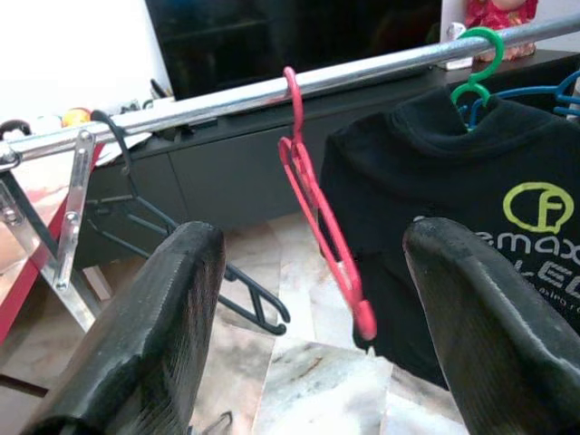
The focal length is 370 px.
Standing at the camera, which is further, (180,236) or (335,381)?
(335,381)

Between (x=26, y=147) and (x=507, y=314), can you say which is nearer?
(x=507, y=314)

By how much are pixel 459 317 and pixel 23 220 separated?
0.41 metres

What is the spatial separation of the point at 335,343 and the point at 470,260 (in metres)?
1.06

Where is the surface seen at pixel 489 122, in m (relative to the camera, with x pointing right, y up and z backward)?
(0.185, 0.091, -0.345)

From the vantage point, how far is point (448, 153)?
1.216 feet

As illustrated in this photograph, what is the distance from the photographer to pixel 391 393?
92.8cm

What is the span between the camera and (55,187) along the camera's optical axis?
0.50 metres

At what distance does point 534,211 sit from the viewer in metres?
0.37

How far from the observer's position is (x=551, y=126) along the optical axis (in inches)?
12.73

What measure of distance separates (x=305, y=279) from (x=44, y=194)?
37.48 inches

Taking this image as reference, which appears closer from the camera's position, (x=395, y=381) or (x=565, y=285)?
(x=565, y=285)

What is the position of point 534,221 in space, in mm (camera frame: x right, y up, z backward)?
(248, -3, -377)

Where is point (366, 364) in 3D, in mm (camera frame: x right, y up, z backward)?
(199, -400, -1002)

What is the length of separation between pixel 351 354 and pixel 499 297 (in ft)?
3.44

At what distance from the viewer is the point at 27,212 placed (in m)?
0.36

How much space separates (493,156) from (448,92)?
0.08 metres

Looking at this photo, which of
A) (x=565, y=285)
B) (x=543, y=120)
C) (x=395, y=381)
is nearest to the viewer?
(x=543, y=120)

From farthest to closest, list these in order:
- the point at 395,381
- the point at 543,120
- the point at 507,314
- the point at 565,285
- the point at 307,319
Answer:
the point at 307,319, the point at 395,381, the point at 565,285, the point at 543,120, the point at 507,314

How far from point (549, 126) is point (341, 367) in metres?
0.85

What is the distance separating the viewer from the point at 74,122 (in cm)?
120.8

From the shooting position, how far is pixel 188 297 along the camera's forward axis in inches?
2.63

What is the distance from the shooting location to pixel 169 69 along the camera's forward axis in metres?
1.20
